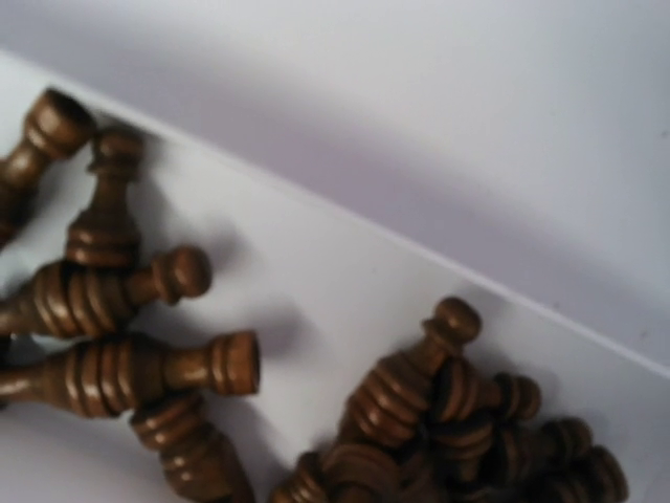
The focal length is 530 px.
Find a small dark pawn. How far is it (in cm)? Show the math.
Location: (103, 236)
Endpoints: (102, 267), (108, 127)
Size in pixels = sqrt((108 - 102)^2 + (267 - 127)^2) = 140 px
Physical size: about 2.8 cm
Depth = focal length * physical size / size in pixels = 530 * 2.8 / 140 = 10.6 cm
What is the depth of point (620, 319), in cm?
12.5
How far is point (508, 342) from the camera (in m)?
0.123
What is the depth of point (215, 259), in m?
0.114
